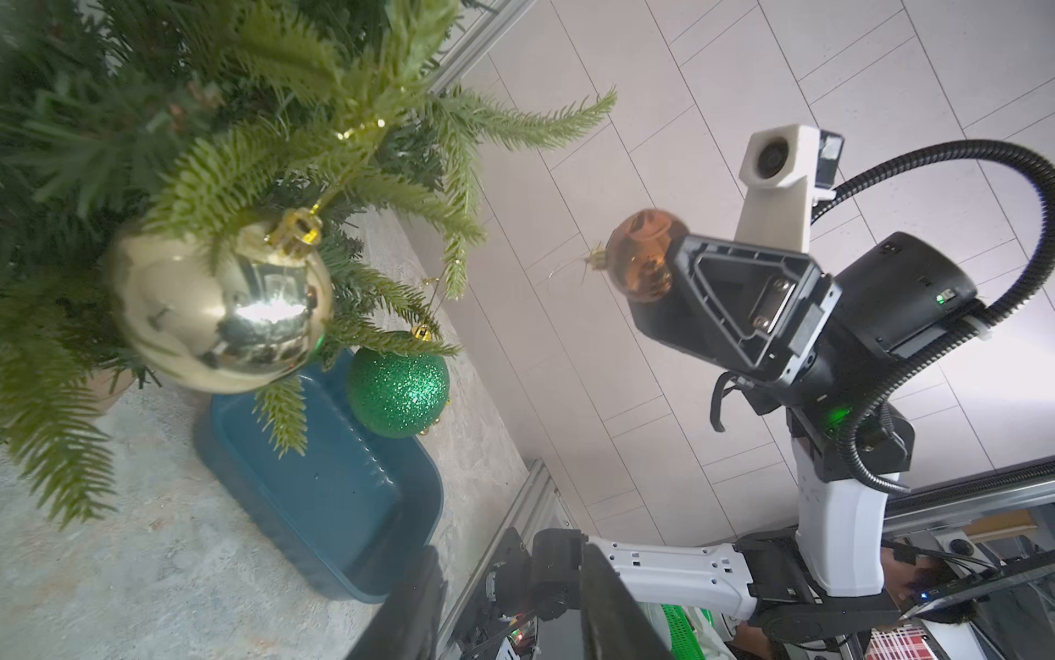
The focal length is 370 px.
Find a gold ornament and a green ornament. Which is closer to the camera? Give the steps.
Gold ornament: pixel (225, 328), depth: about 9.7 cm
Green ornament: pixel (397, 388), depth: about 18.8 cm
Comparison: 9.7 < 18.8
Answer: gold ornament
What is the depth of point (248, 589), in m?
0.31
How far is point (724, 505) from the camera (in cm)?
71.5
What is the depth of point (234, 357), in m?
0.10
